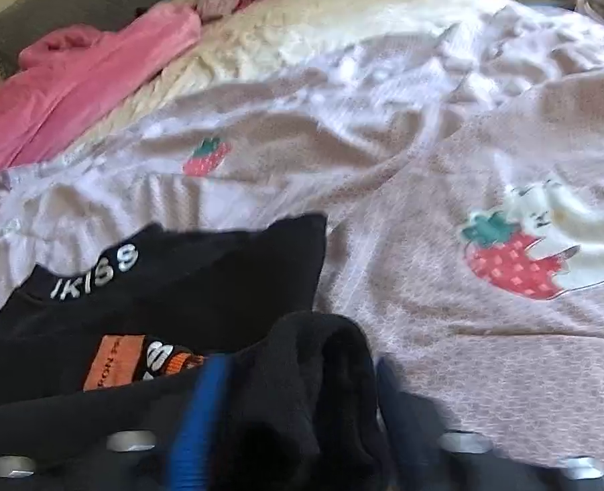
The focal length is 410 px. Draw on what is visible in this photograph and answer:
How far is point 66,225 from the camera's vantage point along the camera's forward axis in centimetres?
40.1

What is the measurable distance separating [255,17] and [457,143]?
99.8cm

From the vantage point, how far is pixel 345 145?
12.54 inches

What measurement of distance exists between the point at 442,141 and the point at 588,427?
21.6 centimetres

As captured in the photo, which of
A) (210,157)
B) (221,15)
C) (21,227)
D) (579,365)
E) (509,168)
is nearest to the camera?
(579,365)

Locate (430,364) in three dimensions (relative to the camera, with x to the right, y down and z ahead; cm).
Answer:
(5.9, 5.4, 17.6)

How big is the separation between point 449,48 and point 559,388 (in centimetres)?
39.5

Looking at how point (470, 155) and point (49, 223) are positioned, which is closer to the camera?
point (470, 155)

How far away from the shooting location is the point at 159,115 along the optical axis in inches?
21.12

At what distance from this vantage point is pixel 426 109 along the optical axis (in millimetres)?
311

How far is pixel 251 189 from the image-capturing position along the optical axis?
328mm

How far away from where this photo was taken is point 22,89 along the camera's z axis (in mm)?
827

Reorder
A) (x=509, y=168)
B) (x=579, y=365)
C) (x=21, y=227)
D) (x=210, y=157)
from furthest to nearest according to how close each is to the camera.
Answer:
(x=21, y=227), (x=210, y=157), (x=509, y=168), (x=579, y=365)

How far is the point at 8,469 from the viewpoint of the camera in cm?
5.9

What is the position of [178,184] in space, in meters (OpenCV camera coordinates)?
(-0.117, -0.059, 0.378)

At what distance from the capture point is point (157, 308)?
24.9cm

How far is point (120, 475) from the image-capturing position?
0.206ft

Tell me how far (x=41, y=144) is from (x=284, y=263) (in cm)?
79.6

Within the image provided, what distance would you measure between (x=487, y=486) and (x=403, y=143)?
0.270m

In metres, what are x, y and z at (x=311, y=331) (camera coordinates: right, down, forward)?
(0.003, 0.028, 0.132)

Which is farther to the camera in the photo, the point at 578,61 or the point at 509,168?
the point at 578,61

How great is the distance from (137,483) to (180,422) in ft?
0.063

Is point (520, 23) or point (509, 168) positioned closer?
point (509, 168)
